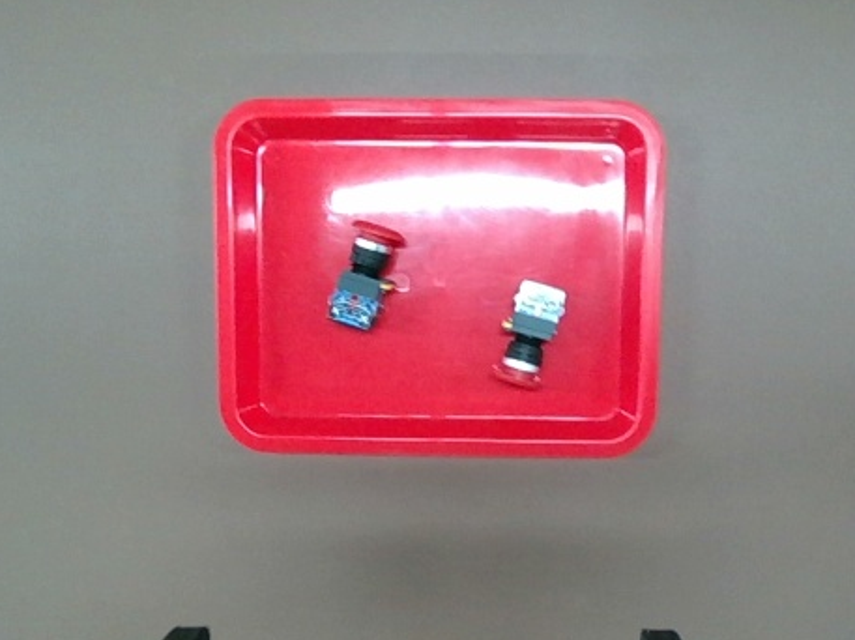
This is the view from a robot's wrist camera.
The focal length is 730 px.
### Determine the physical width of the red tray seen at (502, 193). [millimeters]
329 mm.

